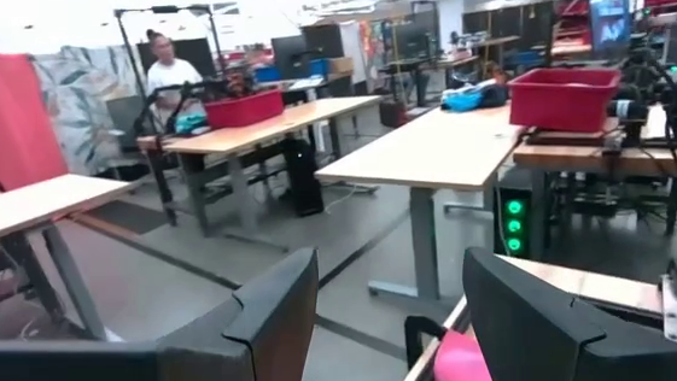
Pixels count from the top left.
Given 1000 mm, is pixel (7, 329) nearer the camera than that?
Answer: nope
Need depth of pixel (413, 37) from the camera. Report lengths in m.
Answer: 5.09 m
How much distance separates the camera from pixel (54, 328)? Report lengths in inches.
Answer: 96 in
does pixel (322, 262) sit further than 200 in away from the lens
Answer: nope
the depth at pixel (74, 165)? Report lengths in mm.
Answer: 4484 mm
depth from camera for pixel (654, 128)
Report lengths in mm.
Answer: 1565 mm
